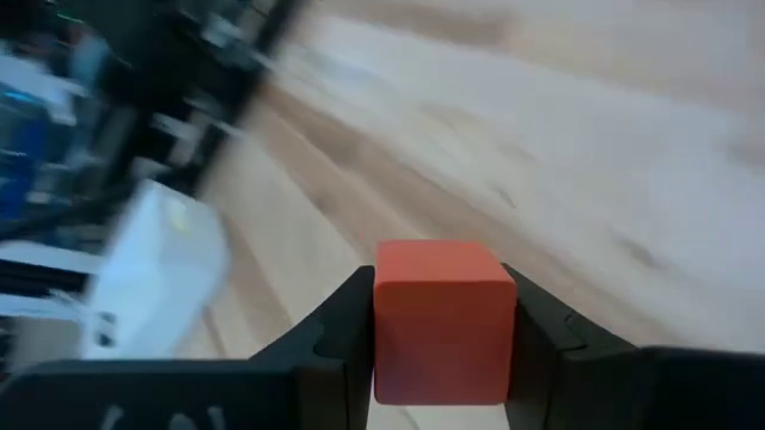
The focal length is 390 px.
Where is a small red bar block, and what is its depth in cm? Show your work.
Location: (445, 286)
Endpoints: (375, 323), (513, 323)
Size in the image = 513 - 375 = 138 px
Real size ≈ 2.8 cm
Depth = focal length * real size / size in the image = 390 * 2.8 / 138 = 7.9 cm
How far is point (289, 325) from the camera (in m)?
0.332
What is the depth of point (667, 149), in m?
0.178
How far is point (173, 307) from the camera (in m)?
0.424
